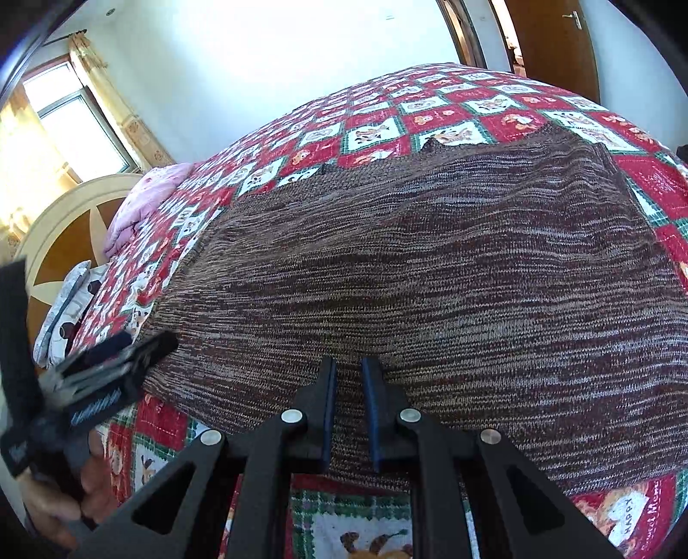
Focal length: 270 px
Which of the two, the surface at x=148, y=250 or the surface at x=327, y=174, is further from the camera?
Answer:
the surface at x=148, y=250
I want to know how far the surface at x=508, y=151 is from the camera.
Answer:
0.152m
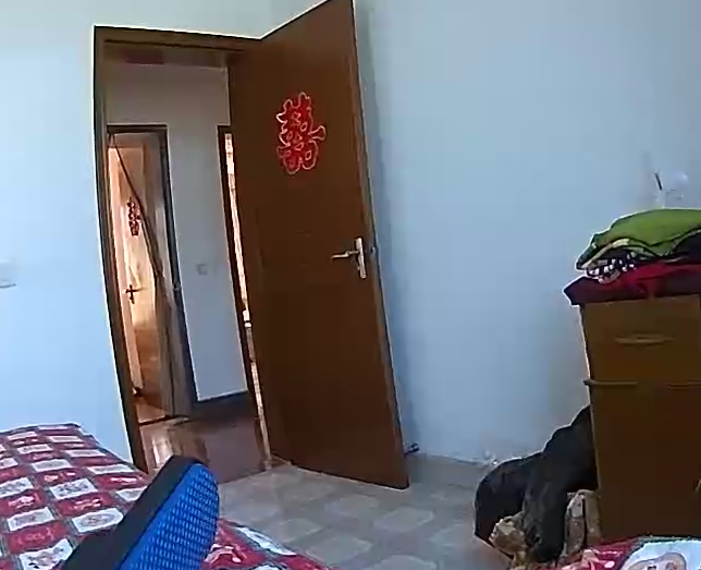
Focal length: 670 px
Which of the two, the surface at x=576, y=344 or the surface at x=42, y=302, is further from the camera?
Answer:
the surface at x=42, y=302
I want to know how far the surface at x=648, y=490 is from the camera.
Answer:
1.261m
